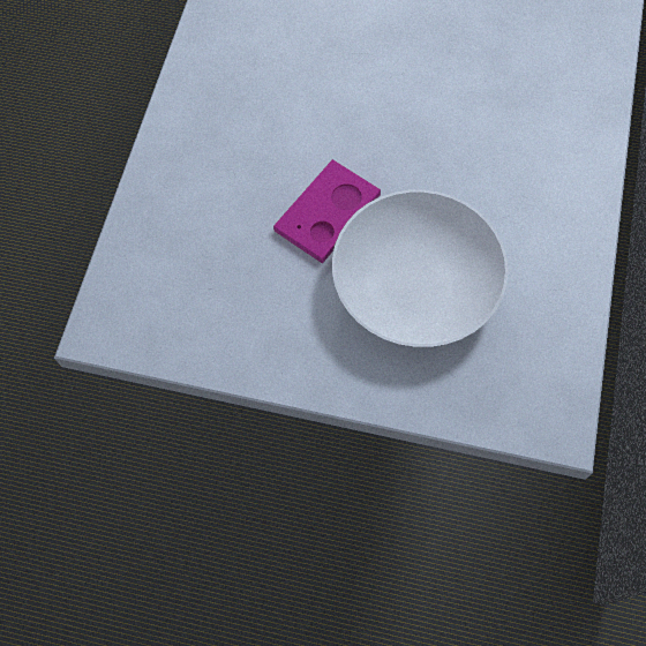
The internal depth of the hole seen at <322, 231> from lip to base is 0.3 in.
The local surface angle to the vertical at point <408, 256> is 90 degrees.
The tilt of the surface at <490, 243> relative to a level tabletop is 59 degrees.
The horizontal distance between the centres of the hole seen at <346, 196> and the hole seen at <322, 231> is 1.9 in.
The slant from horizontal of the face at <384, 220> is 45 degrees.
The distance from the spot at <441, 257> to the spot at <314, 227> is 5.4 in.
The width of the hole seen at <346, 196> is 1.3 in.
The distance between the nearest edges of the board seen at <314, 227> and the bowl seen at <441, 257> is 0.8 in.
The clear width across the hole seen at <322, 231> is 1.0 in.
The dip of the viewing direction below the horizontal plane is 67 degrees.
